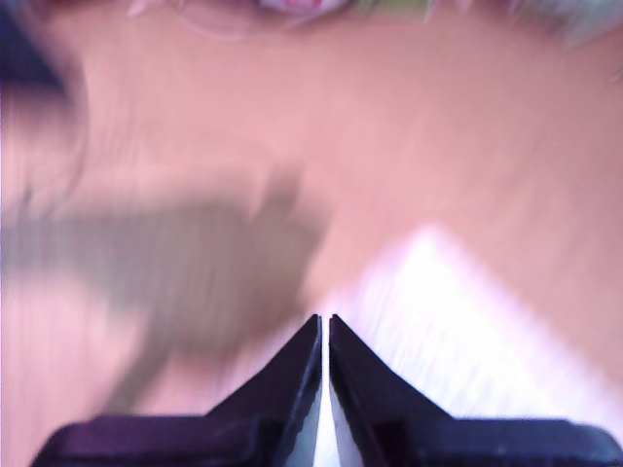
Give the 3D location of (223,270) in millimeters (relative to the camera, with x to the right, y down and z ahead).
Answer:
(-52, 19, 242)

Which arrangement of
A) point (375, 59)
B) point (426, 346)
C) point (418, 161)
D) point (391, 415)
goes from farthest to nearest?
point (375, 59), point (418, 161), point (426, 346), point (391, 415)

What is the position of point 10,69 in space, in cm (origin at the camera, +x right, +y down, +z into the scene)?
(-7.2, -3.9, 10.3)

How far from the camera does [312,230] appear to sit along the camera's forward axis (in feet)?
0.84

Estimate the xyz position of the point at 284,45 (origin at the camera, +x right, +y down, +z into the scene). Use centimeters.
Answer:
(-3.4, -19.6, 45.5)

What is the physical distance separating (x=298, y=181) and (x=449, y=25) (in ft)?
0.87

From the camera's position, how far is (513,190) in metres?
0.26

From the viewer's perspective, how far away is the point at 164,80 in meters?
0.43

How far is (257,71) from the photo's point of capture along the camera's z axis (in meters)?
0.42

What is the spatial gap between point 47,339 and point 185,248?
82mm

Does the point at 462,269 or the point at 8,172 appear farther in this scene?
the point at 8,172

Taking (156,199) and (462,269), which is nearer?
(462,269)

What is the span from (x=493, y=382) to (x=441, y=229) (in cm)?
9.0

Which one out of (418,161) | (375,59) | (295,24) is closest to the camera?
(418,161)

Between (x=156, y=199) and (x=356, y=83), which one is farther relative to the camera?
(x=356, y=83)

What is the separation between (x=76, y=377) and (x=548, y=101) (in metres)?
0.34

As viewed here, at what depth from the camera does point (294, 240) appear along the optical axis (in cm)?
25.1

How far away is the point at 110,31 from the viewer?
0.48 meters

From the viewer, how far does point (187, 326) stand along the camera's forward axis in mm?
219

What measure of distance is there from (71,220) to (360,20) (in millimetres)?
348

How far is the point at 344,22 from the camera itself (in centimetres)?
47.2

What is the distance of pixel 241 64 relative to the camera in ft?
1.43

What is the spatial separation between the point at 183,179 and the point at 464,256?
19.6 centimetres
